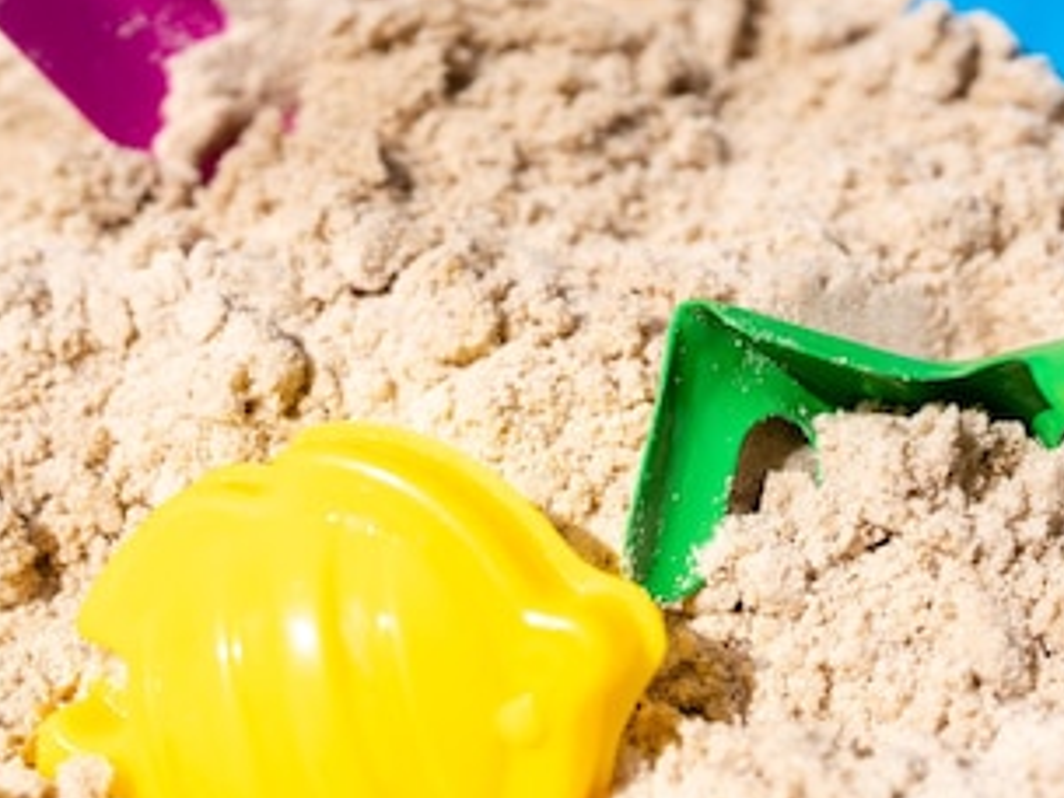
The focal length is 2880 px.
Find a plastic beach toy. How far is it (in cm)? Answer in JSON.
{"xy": [358, 684], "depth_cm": 46.1}
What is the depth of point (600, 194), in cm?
58.1
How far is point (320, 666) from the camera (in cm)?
46.0
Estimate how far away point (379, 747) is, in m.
0.461
